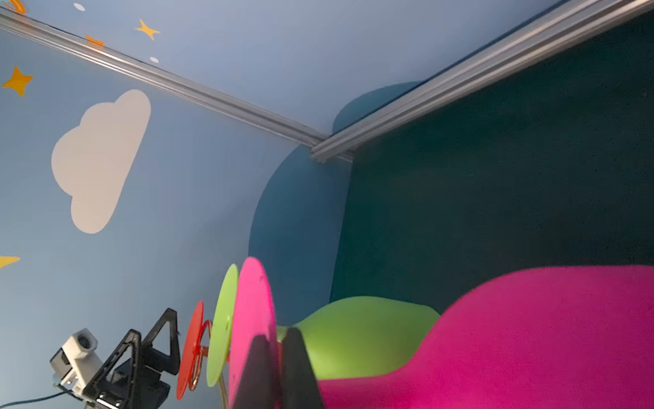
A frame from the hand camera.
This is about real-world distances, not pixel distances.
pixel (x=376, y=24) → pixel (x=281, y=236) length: 52.8cm
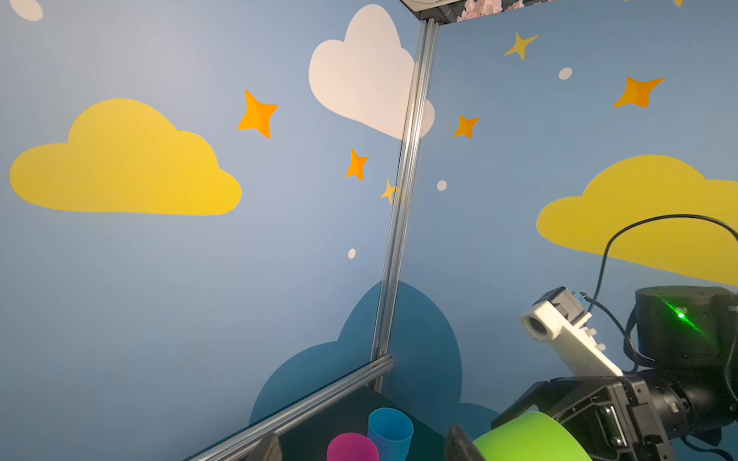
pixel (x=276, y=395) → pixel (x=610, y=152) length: 79.7cm
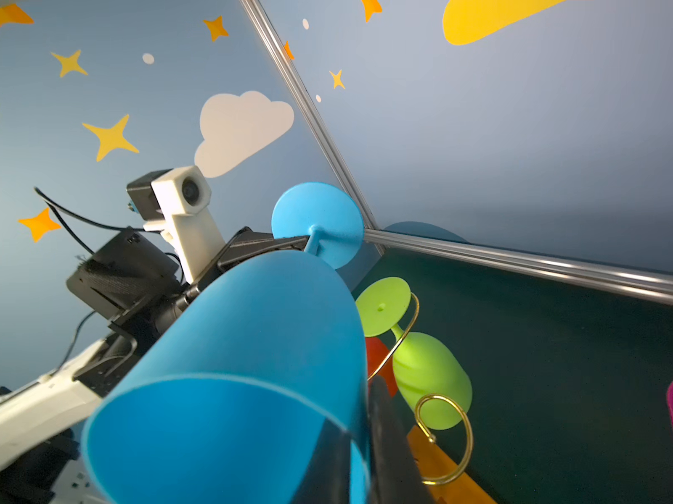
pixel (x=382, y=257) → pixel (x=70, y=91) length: 87.4cm
